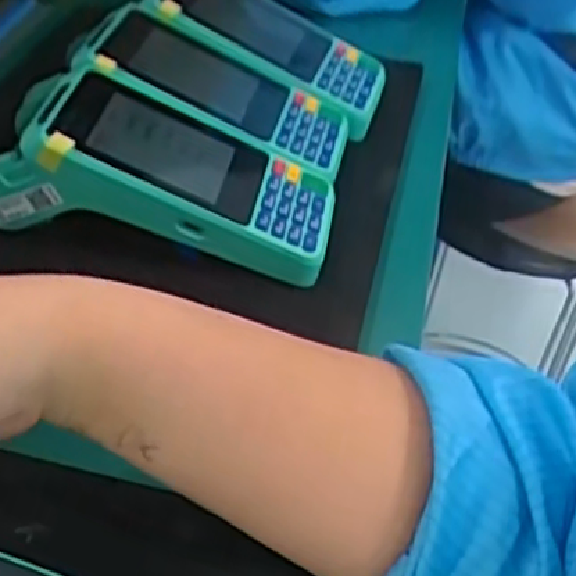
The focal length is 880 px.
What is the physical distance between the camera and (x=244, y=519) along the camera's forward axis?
0.292 meters

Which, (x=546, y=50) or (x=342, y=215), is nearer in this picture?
(x=342, y=215)

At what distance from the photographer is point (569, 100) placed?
102.4 cm

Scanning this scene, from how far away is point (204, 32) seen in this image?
541 mm

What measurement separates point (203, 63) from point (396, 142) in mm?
151

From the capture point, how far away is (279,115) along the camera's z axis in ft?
1.762

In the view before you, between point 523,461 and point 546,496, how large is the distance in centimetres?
1.3

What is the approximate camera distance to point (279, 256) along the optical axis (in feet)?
1.414

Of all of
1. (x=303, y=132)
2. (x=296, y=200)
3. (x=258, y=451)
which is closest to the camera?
(x=258, y=451)

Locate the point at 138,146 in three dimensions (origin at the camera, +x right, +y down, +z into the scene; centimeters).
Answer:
(-7.3, -6.9, 43.5)

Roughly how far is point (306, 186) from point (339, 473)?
8.75 inches

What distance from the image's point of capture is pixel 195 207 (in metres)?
0.419

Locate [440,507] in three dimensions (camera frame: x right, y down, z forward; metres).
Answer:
(0.048, 0.069, 0.270)

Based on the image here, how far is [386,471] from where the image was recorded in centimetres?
28.1

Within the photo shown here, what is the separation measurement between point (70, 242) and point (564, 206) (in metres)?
0.836

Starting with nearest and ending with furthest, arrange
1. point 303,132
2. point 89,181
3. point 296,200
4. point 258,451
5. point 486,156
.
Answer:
1. point 258,451
2. point 89,181
3. point 296,200
4. point 303,132
5. point 486,156

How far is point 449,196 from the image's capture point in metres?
1.066

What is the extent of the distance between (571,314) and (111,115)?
866 mm

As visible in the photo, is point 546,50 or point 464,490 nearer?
point 464,490

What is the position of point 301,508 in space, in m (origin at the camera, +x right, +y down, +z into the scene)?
(0.005, 0.073, 0.283)

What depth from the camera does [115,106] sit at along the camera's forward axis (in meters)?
0.452

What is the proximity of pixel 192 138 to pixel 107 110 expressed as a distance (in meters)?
0.045

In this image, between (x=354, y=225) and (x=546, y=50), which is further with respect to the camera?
(x=546, y=50)
